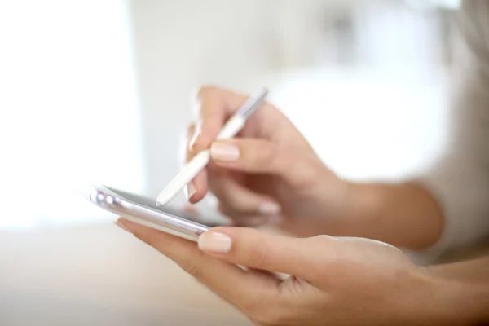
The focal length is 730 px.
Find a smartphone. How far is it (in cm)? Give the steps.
Position in the image: (147, 213)
Edge pixels: (85, 193), (223, 224)
Size in pixels = √((223 − 85)² + (224 − 193)²) = 141 px
Real size ≈ 8.5 cm
Depth = focal length × real size / size in pixels = 730 × 8.5 / 141 = 44.0 cm
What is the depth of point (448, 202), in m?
0.649
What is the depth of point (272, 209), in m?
0.637
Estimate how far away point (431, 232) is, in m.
0.652
